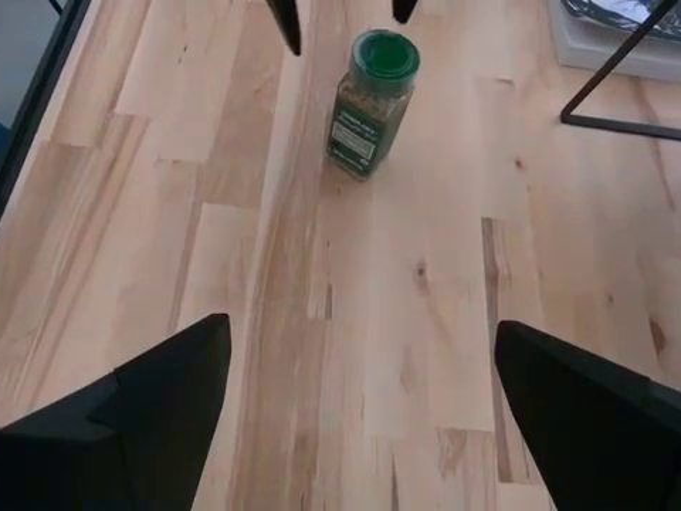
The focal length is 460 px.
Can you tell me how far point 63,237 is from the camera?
0.33 meters

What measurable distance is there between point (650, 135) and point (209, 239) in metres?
0.42

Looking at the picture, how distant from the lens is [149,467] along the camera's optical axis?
0.07 meters

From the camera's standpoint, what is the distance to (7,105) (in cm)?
109.1

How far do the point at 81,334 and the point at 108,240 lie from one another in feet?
0.23

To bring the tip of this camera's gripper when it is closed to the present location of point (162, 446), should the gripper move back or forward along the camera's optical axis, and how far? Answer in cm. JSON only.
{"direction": "back", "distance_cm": 3.9}

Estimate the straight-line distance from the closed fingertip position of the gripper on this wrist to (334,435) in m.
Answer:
0.21

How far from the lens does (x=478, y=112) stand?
429mm

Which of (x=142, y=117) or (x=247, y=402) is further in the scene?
(x=142, y=117)

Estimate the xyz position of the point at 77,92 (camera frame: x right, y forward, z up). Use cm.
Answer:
(-22.2, 37.8, 13.7)

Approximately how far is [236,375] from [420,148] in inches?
9.58

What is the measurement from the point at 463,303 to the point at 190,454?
294mm

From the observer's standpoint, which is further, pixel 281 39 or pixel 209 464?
pixel 281 39

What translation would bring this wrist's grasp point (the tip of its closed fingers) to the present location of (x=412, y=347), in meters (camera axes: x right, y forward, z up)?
(0.045, 0.221, -0.046)

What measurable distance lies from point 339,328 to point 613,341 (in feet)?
0.69

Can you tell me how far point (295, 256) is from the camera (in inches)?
13.63

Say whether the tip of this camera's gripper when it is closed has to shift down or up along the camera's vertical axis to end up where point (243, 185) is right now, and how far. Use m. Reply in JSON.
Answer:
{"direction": "up", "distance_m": 0.075}

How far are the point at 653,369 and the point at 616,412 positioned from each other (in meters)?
0.34

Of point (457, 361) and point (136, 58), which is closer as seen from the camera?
point (457, 361)

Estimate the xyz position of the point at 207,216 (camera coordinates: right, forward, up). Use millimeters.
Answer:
(-102, 349, 30)

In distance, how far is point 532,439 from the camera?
0.09 metres

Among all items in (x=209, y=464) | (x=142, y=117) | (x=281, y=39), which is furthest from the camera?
(x=281, y=39)

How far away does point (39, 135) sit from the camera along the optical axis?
0.36 m

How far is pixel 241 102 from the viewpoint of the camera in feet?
1.30

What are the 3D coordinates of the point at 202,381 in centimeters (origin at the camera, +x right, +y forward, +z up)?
(-2.6, 8.5, -2.4)

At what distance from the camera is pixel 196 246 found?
13.30 inches

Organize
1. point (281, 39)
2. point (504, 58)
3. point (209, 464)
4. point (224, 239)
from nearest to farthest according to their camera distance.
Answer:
point (209, 464)
point (224, 239)
point (281, 39)
point (504, 58)
